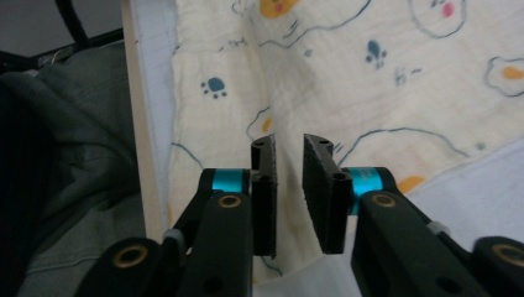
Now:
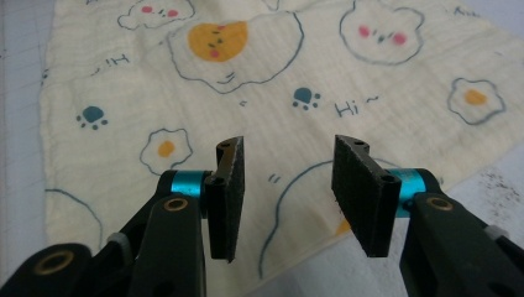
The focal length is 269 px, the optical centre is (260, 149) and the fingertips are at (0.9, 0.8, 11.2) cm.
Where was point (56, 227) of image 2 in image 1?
[174, 174]
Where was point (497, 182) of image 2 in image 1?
out of view
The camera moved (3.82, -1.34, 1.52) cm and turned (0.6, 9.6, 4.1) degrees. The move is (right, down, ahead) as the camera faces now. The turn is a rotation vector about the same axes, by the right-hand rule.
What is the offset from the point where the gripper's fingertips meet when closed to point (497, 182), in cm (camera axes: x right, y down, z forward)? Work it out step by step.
Match in image 1: out of view, so can't triangulate
Depth by eye ≈ 12.9 cm
Right of the camera = (x - centre x) * depth / focal length = (497 - 260) * 12.9 / 269 = 11.4 cm
Down from the camera = (y - centre y) * depth / focal length = (182 - 149) * 12.9 / 269 = 1.6 cm
Offset = (right, down, depth) - fingertips = (11.4, 1.6, 12.9) - (0.9, 0.8, 11.2) = (10.5, 0.8, 1.7) cm
Would the fingertips close on that exact spot? no
